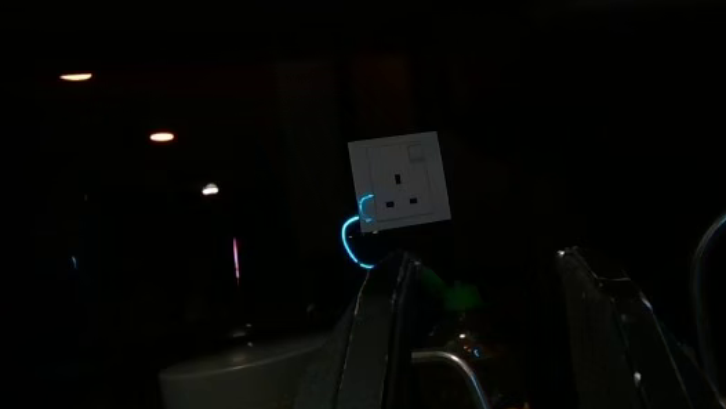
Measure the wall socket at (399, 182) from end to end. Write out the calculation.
Actual size ~ 8.4 cm
Endpoints: (392, 137), (406, 226)
Size in pixels = sqrt((406 - 392)**2 + (226 - 137)**2) = 90 px
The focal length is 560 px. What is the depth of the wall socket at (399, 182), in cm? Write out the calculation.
Depth = focal length * actual size / size in pixels = 560 * 8.4 / 90 = 52.3 cm
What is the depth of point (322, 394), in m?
0.072
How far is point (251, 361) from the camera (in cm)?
35.2
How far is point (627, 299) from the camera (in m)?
0.084
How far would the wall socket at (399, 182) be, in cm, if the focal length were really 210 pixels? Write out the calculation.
Depth = focal length * actual size / size in pixels = 210 * 8.4 / 90 = 19.6 cm
